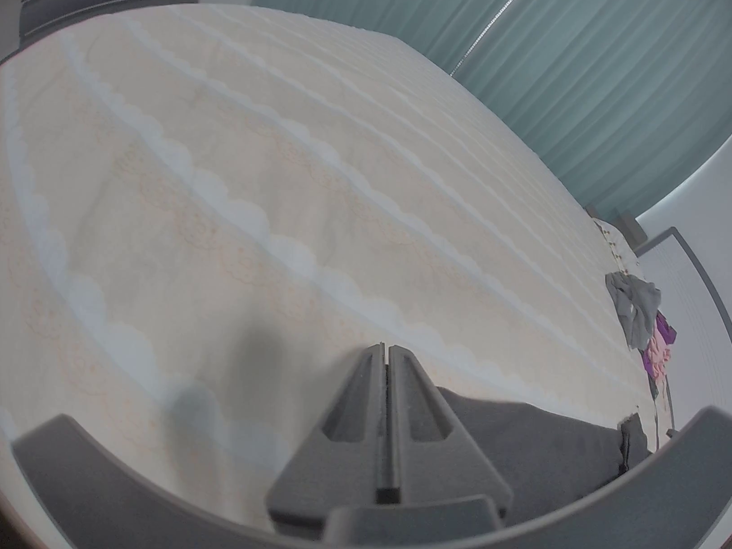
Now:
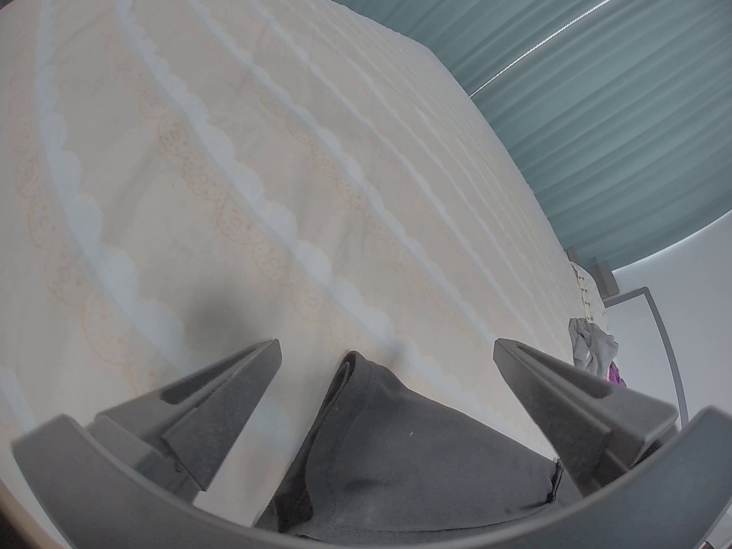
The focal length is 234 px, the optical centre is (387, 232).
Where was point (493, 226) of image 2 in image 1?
[503, 191]
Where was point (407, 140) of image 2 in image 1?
[388, 119]
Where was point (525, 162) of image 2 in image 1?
[523, 127]
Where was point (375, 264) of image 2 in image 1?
[369, 248]
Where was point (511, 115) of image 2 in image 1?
[498, 82]
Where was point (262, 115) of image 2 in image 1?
[220, 120]
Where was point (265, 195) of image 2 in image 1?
[229, 195]
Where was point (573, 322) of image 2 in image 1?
[609, 277]
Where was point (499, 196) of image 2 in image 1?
[503, 161]
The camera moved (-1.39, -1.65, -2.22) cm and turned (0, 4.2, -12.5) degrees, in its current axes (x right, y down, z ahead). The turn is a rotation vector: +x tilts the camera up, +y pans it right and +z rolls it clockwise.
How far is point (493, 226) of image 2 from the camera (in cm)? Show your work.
Same point in image 1: (503, 191)
Lens distortion: too large to triangulate
Depth ≈ 36.3 cm
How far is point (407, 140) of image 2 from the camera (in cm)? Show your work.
Same point in image 1: (388, 119)
Lens distortion: too large to triangulate
Depth ≈ 27.4 cm
